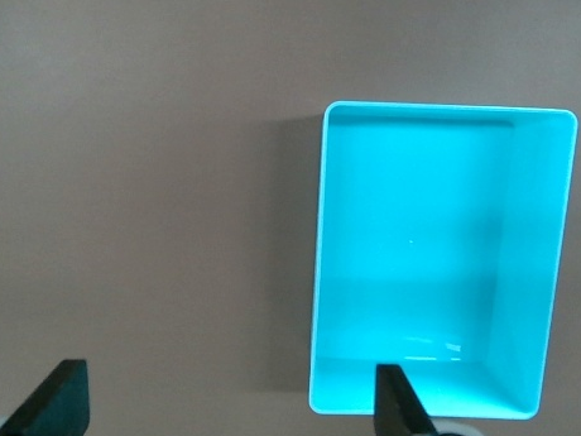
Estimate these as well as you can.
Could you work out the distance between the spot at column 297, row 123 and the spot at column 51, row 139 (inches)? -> 11.2in
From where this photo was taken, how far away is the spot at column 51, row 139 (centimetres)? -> The depth is 54.7cm.
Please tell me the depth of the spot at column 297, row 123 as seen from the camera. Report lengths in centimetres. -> Maybe 55.7cm.
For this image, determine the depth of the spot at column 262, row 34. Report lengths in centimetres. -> The camera is 53.5cm from the spot at column 262, row 34.
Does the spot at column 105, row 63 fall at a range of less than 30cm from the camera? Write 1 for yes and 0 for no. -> 0
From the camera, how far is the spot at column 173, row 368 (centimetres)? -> It's about 61.3cm away.
